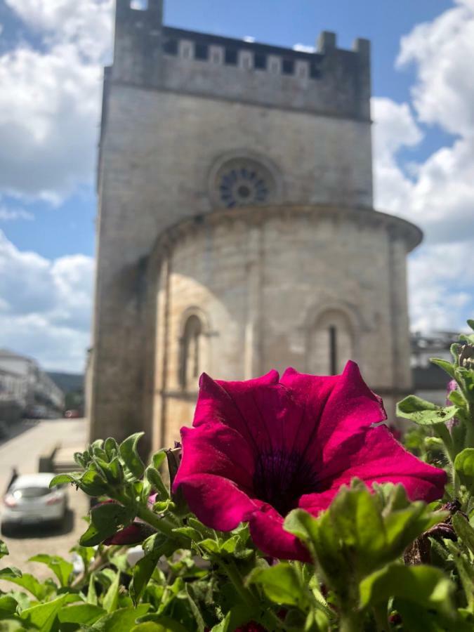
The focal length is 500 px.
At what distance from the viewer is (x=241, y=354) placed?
36.8ft

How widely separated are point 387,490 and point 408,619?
134 mm

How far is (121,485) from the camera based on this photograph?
25.8 inches

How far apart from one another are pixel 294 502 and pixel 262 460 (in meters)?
0.07

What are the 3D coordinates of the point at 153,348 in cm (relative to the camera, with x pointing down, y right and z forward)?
(100, -255, 1515)

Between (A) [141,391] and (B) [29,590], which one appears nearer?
(B) [29,590]

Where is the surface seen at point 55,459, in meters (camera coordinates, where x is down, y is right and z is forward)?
(4.67, -5.91, 16.14)

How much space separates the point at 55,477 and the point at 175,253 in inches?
501

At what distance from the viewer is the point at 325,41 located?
18.9 m

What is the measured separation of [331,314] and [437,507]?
1056 cm

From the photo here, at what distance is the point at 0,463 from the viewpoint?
19344mm

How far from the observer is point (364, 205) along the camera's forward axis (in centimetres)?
1836

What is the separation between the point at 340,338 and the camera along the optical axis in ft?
36.0

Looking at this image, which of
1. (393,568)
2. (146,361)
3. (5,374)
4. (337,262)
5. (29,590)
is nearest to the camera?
(393,568)

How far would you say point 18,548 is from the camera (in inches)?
365

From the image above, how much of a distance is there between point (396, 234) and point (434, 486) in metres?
12.1

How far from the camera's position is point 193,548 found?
0.65 meters

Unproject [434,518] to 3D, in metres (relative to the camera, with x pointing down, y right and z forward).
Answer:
(0.17, 0.17, 0.43)

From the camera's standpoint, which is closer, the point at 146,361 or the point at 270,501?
the point at 270,501

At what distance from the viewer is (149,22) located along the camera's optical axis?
1745cm

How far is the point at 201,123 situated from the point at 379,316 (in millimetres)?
10345

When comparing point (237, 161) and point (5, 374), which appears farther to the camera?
point (5, 374)

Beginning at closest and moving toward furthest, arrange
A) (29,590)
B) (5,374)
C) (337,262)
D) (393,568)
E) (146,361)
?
(393,568), (29,590), (337,262), (146,361), (5,374)
